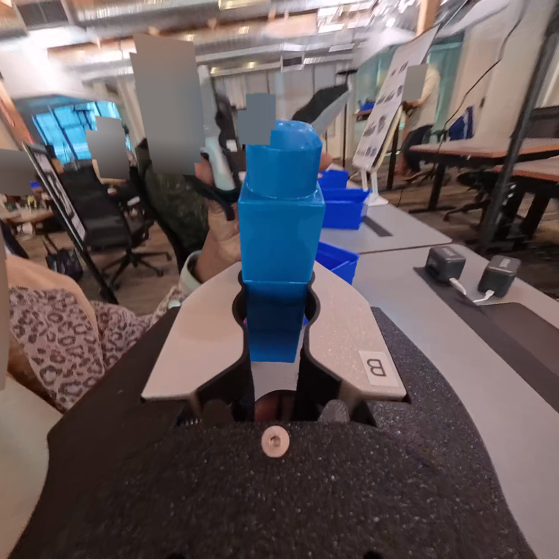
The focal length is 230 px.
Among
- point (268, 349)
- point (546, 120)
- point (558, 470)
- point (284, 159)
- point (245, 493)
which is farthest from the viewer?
point (546, 120)

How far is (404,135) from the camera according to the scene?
3.79 m

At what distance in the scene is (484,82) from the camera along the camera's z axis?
4.31m

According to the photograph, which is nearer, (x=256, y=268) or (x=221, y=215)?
(x=256, y=268)

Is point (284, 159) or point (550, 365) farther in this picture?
point (550, 365)

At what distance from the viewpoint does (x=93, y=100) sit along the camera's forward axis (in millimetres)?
4956

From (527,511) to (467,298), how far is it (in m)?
0.35

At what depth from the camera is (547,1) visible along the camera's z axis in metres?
3.49

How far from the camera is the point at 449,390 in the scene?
0.07m

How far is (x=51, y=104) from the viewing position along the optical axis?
439.8cm

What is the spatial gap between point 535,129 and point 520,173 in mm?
1321

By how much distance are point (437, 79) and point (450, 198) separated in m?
1.78

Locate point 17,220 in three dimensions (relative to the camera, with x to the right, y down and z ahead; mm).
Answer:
(-1957, -441, 1753)

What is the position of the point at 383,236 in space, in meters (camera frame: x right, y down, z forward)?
(0.353, -0.146, 0.793)

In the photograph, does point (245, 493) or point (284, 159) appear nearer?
point (245, 493)

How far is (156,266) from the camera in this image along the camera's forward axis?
8.122 ft

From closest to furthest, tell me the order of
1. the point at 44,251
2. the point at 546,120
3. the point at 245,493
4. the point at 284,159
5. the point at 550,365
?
the point at 245,493, the point at 284,159, the point at 550,365, the point at 546,120, the point at 44,251

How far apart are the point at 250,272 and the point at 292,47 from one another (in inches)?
264.72

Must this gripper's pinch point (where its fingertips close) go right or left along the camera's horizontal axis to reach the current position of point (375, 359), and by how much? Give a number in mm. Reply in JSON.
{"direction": "right", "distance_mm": 32}

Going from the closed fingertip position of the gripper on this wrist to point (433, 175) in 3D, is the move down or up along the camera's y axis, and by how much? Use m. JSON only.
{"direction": "up", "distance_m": 1.810}

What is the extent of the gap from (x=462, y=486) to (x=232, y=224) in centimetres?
27.7

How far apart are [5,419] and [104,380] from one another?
263mm

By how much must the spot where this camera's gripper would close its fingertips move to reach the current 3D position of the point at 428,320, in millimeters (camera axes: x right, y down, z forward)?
(288, 87, 305)

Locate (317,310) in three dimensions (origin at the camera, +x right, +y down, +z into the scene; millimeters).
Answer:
(15, 12, 93)

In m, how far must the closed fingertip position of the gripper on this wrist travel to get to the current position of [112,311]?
0.29

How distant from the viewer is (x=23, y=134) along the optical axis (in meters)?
3.73

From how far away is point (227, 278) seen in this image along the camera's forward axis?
0.11 meters
